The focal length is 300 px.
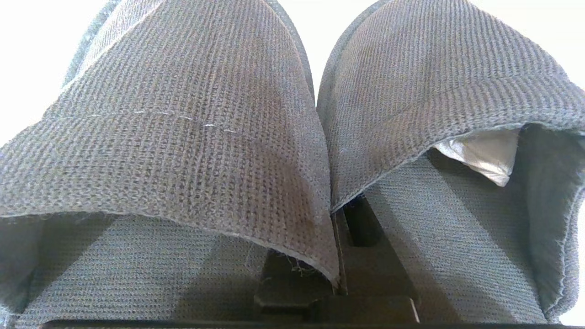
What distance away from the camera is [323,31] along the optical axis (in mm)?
390

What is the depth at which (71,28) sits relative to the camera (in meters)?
0.401
